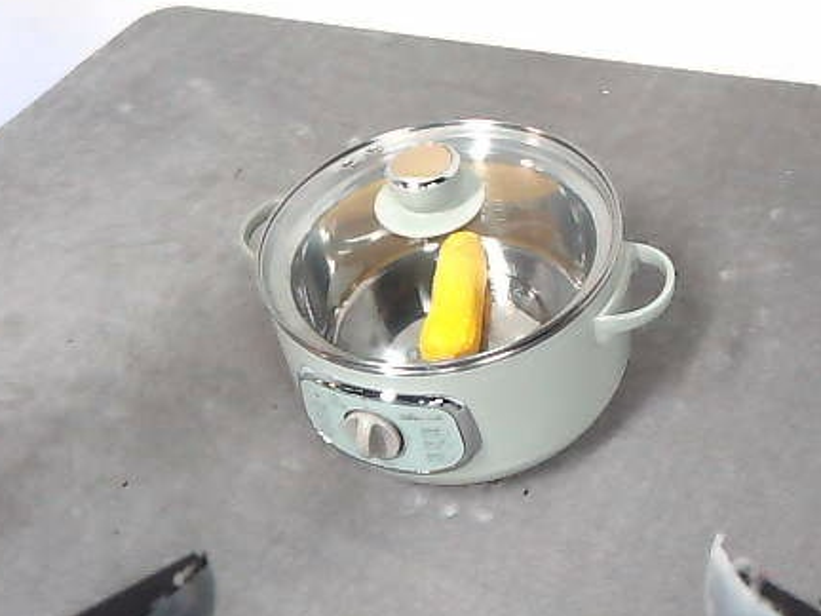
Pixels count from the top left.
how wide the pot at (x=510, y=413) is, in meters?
The true width of the pot at (x=510, y=413) is 0.230 m.

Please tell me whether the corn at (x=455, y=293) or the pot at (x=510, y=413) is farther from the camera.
Of the corn at (x=455, y=293) and the pot at (x=510, y=413), the one with the larger depth is the corn.

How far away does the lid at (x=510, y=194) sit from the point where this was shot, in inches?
From the viewpoint of this photo, the lid at (x=510, y=194) is 23.8 in away.

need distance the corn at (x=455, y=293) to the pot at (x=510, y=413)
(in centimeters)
The distance from the corn at (x=455, y=293) to the pot at (x=510, y=413) is 12.0 cm.

